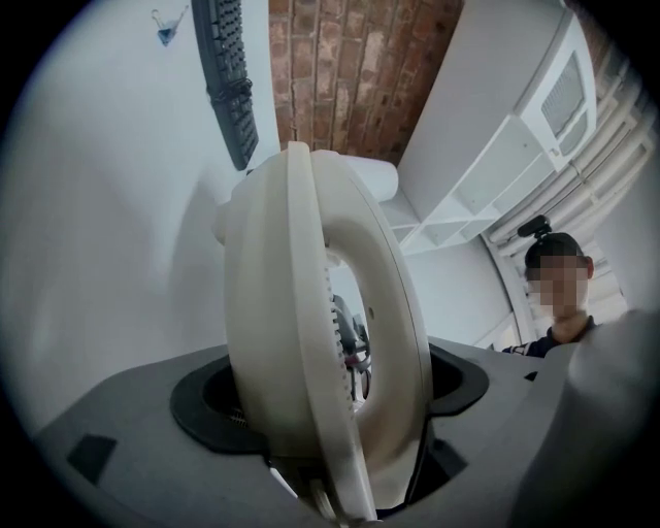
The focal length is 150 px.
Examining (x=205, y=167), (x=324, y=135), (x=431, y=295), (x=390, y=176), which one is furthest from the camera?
(x=431, y=295)

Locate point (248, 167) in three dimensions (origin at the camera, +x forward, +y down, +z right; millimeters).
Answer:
(297, -217, -198)

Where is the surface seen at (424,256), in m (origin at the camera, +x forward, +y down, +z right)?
(1.169, -0.053, 0.724)

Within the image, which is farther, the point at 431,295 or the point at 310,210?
the point at 431,295

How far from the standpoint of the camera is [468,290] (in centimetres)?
110.8

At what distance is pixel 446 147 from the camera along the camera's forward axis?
316 mm

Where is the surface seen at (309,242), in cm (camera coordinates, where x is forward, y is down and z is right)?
(6.0, -0.8, -1.0)

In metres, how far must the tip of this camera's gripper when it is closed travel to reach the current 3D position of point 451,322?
1.305

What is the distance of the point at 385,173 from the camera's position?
14.46 inches

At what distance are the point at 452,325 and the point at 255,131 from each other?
1.496 metres

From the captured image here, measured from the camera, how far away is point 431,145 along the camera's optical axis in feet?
1.178

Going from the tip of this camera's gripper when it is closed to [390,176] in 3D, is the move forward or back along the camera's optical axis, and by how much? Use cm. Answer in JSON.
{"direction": "forward", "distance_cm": 26.4}

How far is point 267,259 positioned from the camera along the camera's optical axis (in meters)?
0.060

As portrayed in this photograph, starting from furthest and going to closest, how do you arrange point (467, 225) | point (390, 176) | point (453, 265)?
point (453, 265) > point (467, 225) > point (390, 176)

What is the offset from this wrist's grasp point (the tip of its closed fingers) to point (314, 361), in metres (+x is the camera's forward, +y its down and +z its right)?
(-0.062, -0.020, -0.015)

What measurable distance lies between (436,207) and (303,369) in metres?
0.533

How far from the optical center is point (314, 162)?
80mm

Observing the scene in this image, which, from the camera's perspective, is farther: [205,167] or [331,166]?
[205,167]

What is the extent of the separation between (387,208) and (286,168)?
0.497m

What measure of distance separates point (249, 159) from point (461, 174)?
0.493 meters

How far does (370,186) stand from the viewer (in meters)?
0.366

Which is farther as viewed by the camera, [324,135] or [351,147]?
[351,147]

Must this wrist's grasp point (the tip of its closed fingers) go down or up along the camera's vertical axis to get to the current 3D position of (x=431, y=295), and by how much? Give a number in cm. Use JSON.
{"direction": "down", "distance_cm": 19.2}

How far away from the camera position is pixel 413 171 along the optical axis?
1.538ft

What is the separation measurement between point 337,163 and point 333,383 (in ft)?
0.343

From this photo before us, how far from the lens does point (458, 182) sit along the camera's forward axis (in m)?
0.320
